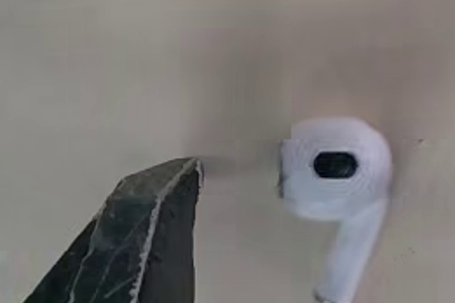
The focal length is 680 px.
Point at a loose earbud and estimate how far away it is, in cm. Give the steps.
Pixel: (337, 169)
Opposite edges: (295, 213), (386, 213)
Size in pixels = 386 - 295 = 91 px
Physical size: about 1.4 cm
Distance from the camera = focal length * physical size / size in pixels = 680 * 1.4 / 91 = 10.5 cm
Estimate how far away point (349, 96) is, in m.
0.105
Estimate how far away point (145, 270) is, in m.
0.070
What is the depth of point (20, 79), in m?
0.104
